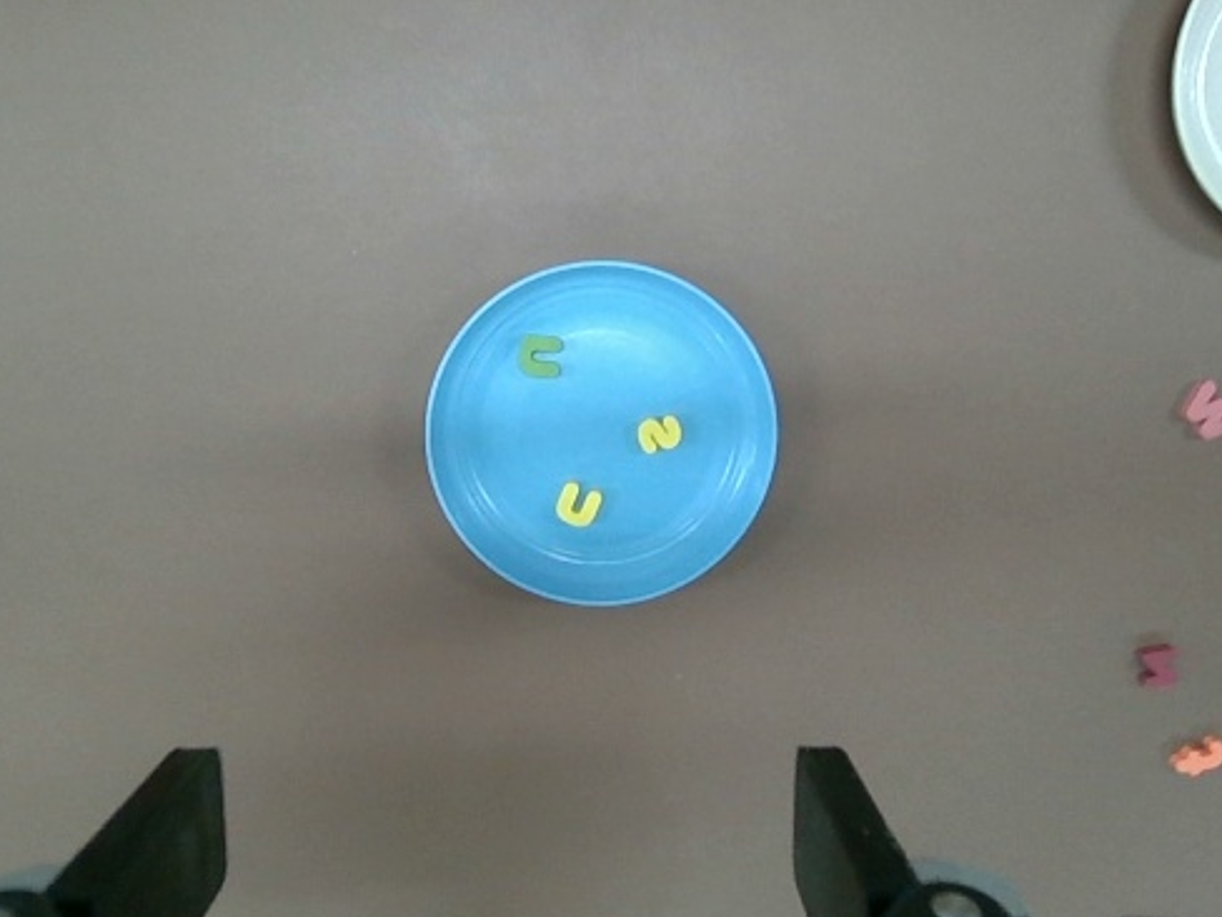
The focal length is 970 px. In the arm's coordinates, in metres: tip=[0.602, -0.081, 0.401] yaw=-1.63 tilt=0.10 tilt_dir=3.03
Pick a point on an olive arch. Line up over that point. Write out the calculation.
Olive arch: at (544, 359)
Spot straight below the gripper: (559, 379)
Error right in the picture ≈ -0.008 m
Error up in the picture ≈ 0.012 m
Picture right, in the arm's axes = (cos(yaw), sin(yaw)) = (cos(-1.63), sin(-1.63)) = (-0.059, -0.998)
Picture up, in the arm's axes = (-sin(yaw), cos(yaw)) = (0.998, -0.059)
Move = error right × picture right + error up × picture up = -0.008 × (-0.059, -0.998) + 0.012 × (0.998, -0.059) = (0.012, 0.007) m
New position = tip + move = (0.602, -0.081) + (0.012, 0.007) = (0.614, -0.074) m
Length of the move = √(0.012² + 0.007²) = 0.014 m
Lined up already (within 0.02 m)? 0.014 < 0.02, so yes
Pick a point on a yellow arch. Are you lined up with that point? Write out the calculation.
Yellow arch: at (577, 507)
Spot straight below the gripper: (559, 379)
Error right in the picture ≈ 0.009 m
Error up in the picture ≈ -0.075 m
Picture right, in the arm's axes = (cos(yaw), sin(yaw)) = (cos(-1.63), sin(-1.63)) = (-0.059, -0.998)
Picture up, in the arm's axes = (-sin(yaw), cos(yaw)) = (0.998, -0.059)
Move = error right × picture right + error up × picture up = 0.009 × (-0.059, -0.998) + (-0.075) × (0.998, -0.059) = (-0.075, -0.005) m
New position = tip + move = (0.602, -0.081) + (-0.075, -0.005) = (0.527, -0.086) m
Length of the move = √((-0.075)² + (-0.005)²) = 0.075 m
Lined up (within 0.02 m)? 0.075 ≥ 0.02, so no
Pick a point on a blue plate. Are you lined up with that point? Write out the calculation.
Blue plate: at (617, 329)
Spot straight below the gripper: (559, 379)
Error right in the picture ≈ 0.034 m
Error up in the picture ≈ 0.028 m
Picture right, in the arm's axes = (cos(yaw), sin(yaw)) = (cos(-1.63), sin(-1.63)) = (-0.059, -0.998)
Picture up, in the arm's axes = (-sin(yaw), cos(yaw)) = (0.998, -0.059)
Move = error right × picture right + error up × picture up = 0.034 × (-0.059, -0.998) + 0.028 × (0.998, -0.059) = (0.026, -0.036) m
New position = tip + move = (0.602, -0.081) + (0.026, -0.036) = (0.628, -0.117) m
Length of the move = √(0.026² + (-0.036)²) = 0.044 m
Lined up (within 0.02 m)? 0.044 ≥ 0.02, so no
